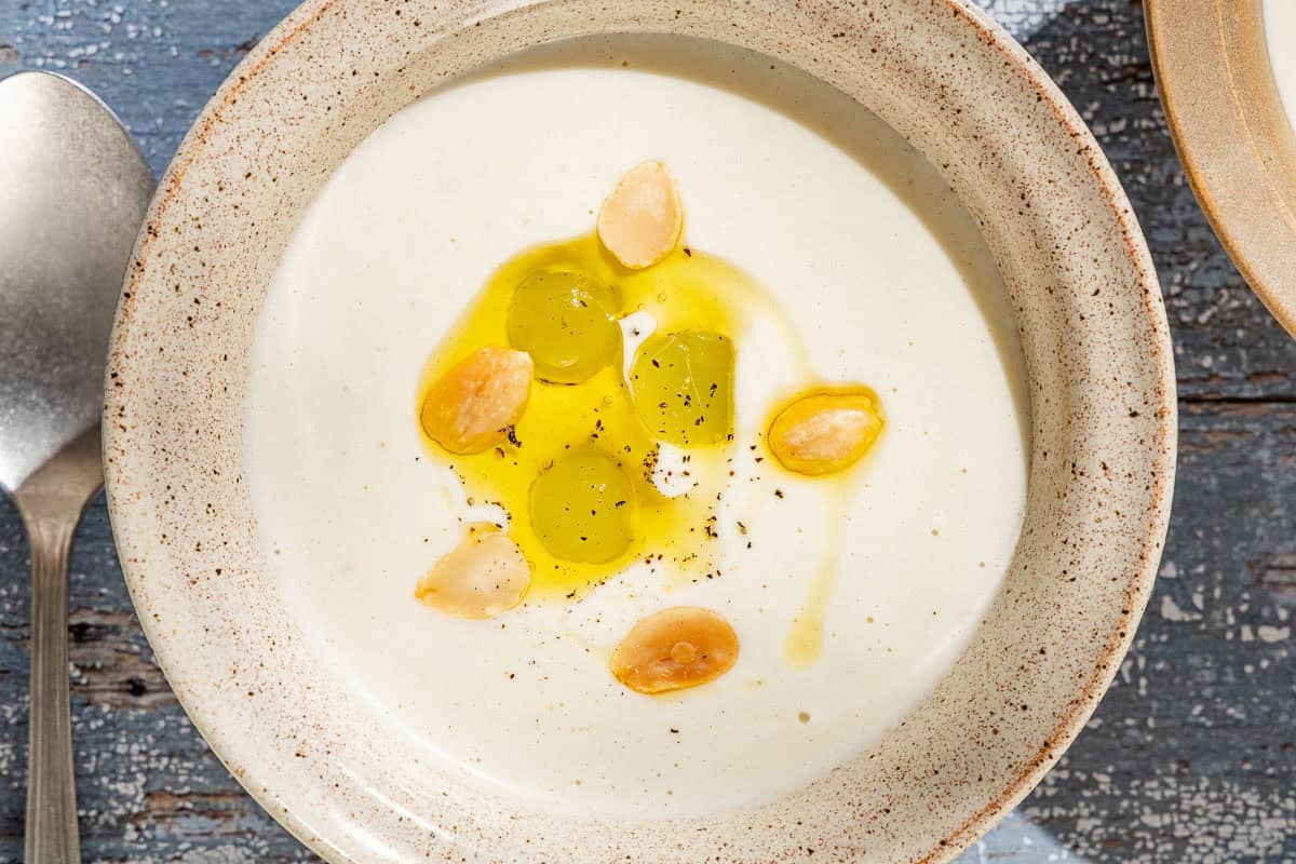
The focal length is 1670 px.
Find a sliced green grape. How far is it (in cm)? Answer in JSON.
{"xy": [564, 325], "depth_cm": 26.8}
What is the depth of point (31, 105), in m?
0.272
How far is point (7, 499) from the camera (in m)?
0.282
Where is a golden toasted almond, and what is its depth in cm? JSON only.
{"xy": [675, 650], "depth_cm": 27.1}
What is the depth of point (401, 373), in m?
0.268
